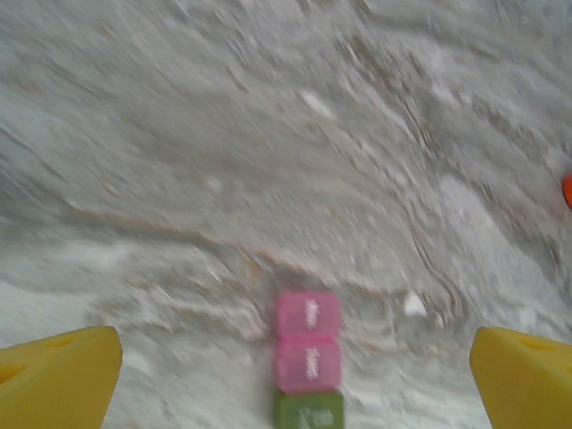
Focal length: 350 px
depth to the spot at [452, 307] (millimetres) ... 291
distance camera to the spot at [213, 294] (millimetres) ... 219
depth at the spot at [486, 320] (millimetres) ... 302
farther from camera (the spot at [164, 57] vs the spot at [500, 154]) ... spot at [500, 154]
depth reading for the spot at [69, 100] (millimetres) ... 215
